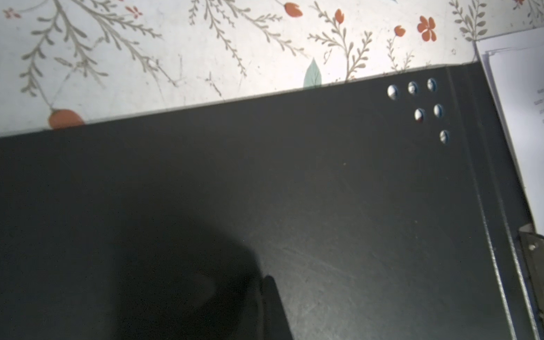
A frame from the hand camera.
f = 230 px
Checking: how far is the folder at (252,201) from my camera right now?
Depth: 103 millimeters.
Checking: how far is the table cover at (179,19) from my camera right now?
Depth: 97 millimeters.
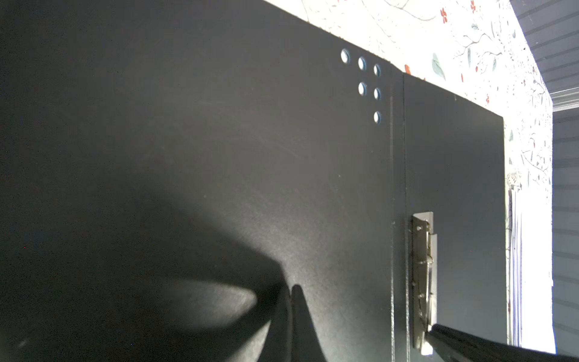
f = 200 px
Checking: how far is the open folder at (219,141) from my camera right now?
Depth: 84 millimeters.
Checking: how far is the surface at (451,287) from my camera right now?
Depth: 186 millimeters.
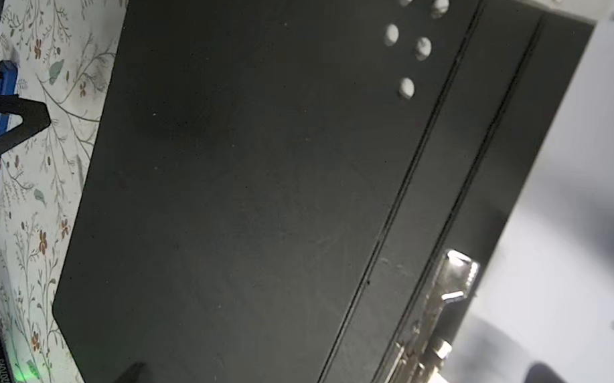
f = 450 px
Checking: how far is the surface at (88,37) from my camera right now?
Depth: 345 millimeters.
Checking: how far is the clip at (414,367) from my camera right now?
Depth: 164 millimeters.
